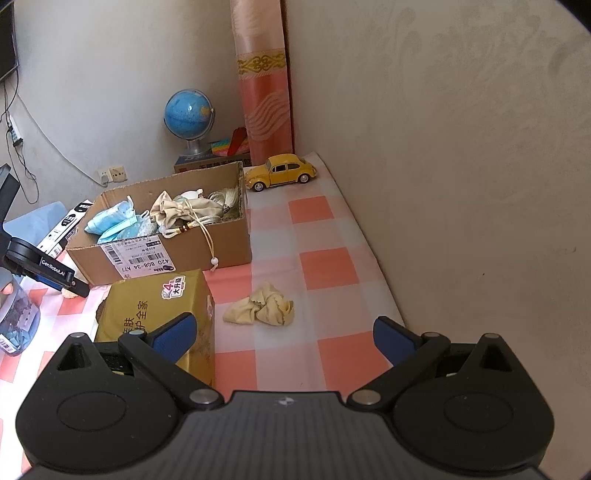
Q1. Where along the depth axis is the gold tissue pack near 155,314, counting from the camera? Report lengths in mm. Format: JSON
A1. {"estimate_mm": 190}

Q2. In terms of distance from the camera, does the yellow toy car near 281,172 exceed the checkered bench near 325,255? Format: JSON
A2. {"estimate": true}

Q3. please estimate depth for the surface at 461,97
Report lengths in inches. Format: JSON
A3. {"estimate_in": 5}

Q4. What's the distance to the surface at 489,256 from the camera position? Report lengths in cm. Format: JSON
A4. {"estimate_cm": 12}

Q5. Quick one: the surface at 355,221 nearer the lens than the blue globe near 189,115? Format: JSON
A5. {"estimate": true}

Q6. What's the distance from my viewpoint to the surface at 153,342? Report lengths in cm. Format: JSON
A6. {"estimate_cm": 9}

